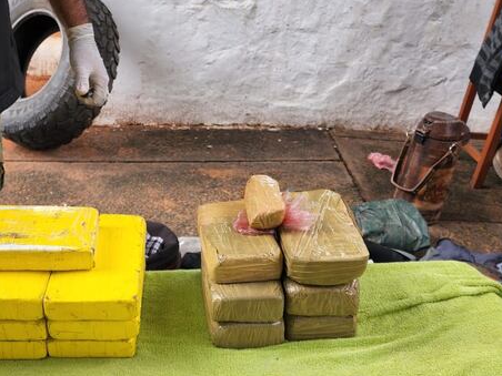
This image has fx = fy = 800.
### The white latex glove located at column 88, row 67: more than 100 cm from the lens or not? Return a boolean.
True

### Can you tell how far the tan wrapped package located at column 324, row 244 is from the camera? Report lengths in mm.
Approx. 1215 mm

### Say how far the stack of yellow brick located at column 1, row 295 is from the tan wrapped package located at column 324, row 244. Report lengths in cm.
Approx. 48.4 cm

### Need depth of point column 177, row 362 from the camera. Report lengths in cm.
Approx. 121.4 cm

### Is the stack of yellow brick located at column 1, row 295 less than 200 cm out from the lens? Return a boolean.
True

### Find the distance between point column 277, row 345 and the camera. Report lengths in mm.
Approx. 1259 mm

